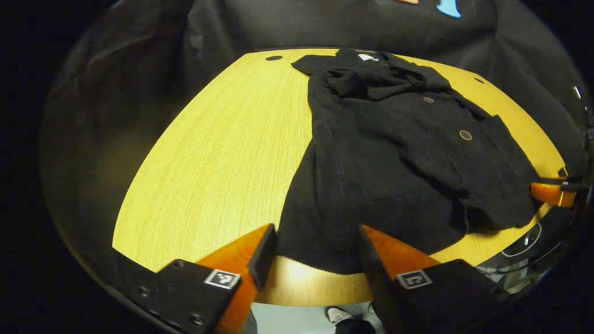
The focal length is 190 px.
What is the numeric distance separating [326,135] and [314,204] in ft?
0.30

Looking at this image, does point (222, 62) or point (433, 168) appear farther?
point (222, 62)

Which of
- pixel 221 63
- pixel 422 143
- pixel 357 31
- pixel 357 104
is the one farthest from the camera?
pixel 221 63

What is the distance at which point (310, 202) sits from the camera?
0.485 ft

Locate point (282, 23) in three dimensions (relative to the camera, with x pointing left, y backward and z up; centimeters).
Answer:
(9.0, -56.7, 69.6)

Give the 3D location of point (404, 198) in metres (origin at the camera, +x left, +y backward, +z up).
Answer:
(-0.090, -0.137, -0.032)

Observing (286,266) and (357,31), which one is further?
(357,31)

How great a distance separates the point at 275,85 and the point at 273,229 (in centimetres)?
29.7

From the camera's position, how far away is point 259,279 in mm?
84

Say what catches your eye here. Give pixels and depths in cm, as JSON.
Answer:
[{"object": "black buttoned garment", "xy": [393, 157], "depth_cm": 16.9}, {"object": "yellow wooden table", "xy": [217, 163], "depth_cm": 19.1}]

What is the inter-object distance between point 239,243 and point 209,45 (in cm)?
93.9

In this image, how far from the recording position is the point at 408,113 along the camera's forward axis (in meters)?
0.20

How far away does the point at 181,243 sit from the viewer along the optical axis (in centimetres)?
12.9

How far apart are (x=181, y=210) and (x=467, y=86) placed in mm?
789

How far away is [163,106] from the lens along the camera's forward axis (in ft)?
1.65

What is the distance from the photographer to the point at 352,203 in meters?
0.14

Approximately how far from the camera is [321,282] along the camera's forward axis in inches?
4.21

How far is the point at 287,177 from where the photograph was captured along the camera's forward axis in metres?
0.17
